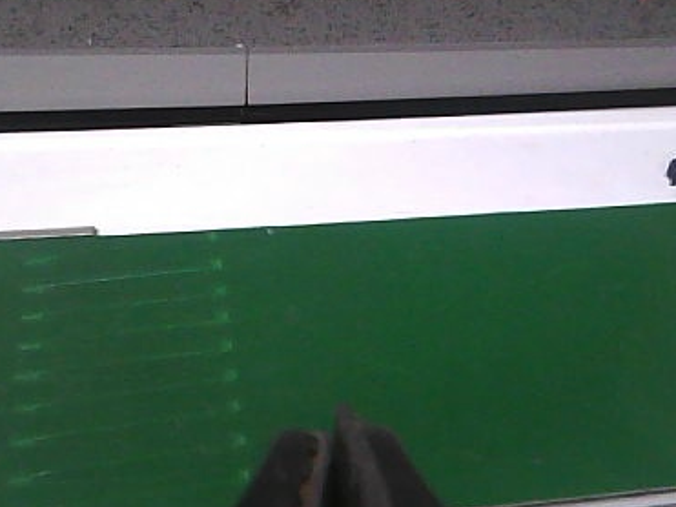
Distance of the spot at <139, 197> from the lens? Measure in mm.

505 mm

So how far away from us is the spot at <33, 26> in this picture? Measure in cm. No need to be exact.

49 cm

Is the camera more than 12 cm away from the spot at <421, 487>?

Nope

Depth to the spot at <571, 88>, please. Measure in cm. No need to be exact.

60 cm

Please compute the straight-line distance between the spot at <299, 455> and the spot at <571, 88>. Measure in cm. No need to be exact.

54 cm

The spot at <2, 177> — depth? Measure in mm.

508 mm

